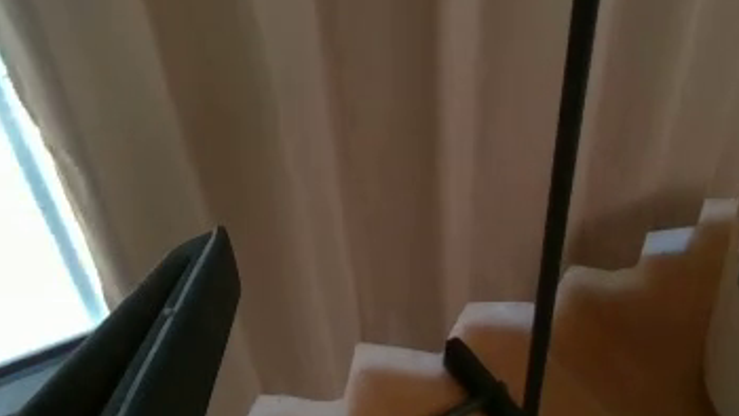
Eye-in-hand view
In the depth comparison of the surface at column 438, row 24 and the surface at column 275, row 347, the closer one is the surface at column 438, row 24.
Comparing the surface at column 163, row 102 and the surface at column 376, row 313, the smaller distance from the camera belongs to the surface at column 163, row 102.
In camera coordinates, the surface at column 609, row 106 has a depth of 0.999 m.
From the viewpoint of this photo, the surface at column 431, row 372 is 1.054 m away.
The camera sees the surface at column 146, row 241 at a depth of 0.730 m.
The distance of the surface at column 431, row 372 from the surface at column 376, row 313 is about 0.136 m.
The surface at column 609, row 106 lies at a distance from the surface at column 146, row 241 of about 0.664 m.
